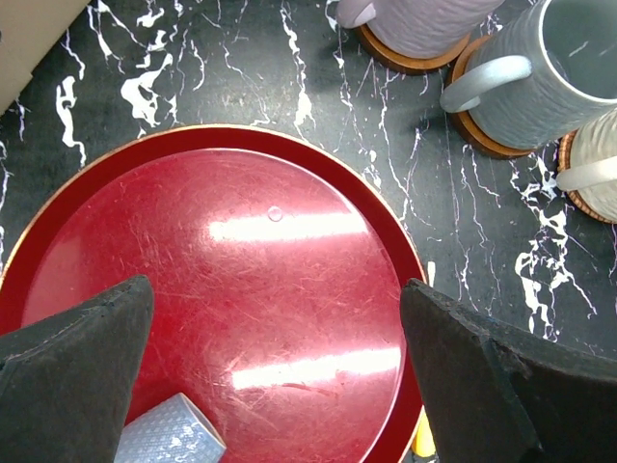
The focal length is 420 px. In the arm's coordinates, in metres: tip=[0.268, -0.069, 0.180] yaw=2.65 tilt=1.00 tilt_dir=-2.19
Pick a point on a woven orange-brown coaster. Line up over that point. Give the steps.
Woven orange-brown coaster: at (407, 65)
Spot straight below the gripper: (234, 284)
Offset right in the image ~ 0.138 m
Offset up in the image ~ 0.181 m
Image right, in the arm's axes = (cos(yaw), sin(yaw)) = (cos(2.65), sin(2.65)) = (-0.882, 0.472)
Image up, in the arm's axes = (-sin(yaw), cos(yaw)) = (-0.472, -0.882)
Move = offset right * image right + offset up * image up = 0.138 * (-0.882, 0.472) + 0.181 * (-0.472, -0.882) = (-0.207, -0.095) m
Target = tip + move = (0.268, -0.069) + (-0.207, -0.095) = (0.061, -0.164) m
Distance to move = sqrt((-0.207)**2 + (-0.095)**2) = 0.228 m
Lined up already (within 0.02 m)? 0.228 >= 0.02, so no
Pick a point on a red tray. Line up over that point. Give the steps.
Red tray: at (219, 209)
Spot straight below the gripper: (234, 284)
Offset right in the image ~ -0.012 m
Offset up in the image ~ 0.055 m
Image right, in the arm's axes = (cos(yaw), sin(yaw)) = (cos(2.65), sin(2.65)) = (-0.882, 0.472)
Image up, in the arm's axes = (-sin(yaw), cos(yaw)) = (-0.472, -0.882)
Move = offset right * image right + offset up * image up = -0.012 * (-0.882, 0.472) + 0.055 * (-0.472, -0.882) = (-0.015, -0.054) m
Target = tip + move = (0.268, -0.069) + (-0.015, -0.054) = (0.253, -0.123) m
Distance to move = sqrt((-0.015)**2 + (-0.054)**2) = 0.056 m
Lined up already (within 0.02 m)? 0.056 >= 0.02, so no
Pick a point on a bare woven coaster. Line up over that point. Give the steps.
Bare woven coaster: at (566, 151)
Spot straight below the gripper: (234, 284)
Offset right in the image ~ 0.293 m
Offset up in the image ~ 0.118 m
Image right, in the arm's axes = (cos(yaw), sin(yaw)) = (cos(2.65), sin(2.65)) = (-0.882, 0.472)
Image up, in the arm's axes = (-sin(yaw), cos(yaw)) = (-0.472, -0.882)
Move = offset right * image right + offset up * image up = 0.293 * (-0.882, 0.472) + 0.118 * (-0.472, -0.882) = (-0.314, 0.034) m
Target = tip + move = (0.268, -0.069) + (-0.314, 0.034) = (-0.046, -0.035) m
Distance to move = sqrt((-0.314)**2 + 0.034**2) = 0.316 m
Lined up already (within 0.02 m)? 0.316 >= 0.02, so no
